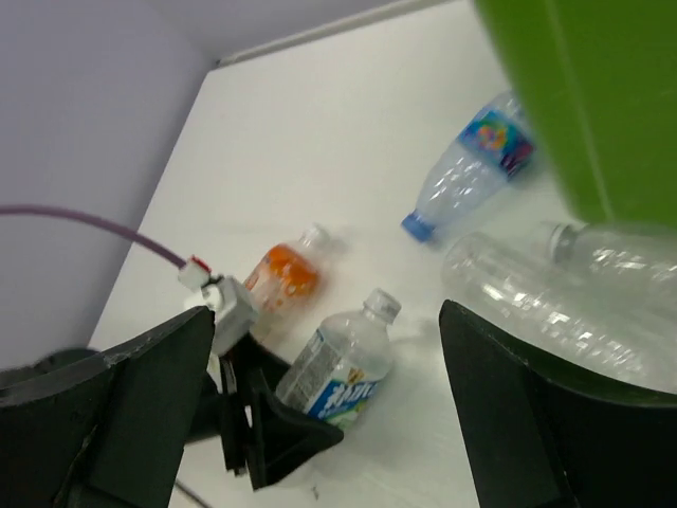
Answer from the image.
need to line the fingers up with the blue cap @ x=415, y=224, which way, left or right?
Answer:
Right.
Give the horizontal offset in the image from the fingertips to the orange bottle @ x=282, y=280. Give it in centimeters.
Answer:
Left: 5.9 centimeters.
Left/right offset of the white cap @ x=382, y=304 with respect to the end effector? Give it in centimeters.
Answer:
Right: 4.3 centimeters.
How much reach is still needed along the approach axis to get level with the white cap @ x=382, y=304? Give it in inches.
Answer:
5.0 inches.
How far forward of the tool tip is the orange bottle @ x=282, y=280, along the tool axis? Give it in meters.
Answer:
0.202 meters.
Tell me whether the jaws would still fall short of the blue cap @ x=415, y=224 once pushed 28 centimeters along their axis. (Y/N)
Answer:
N.
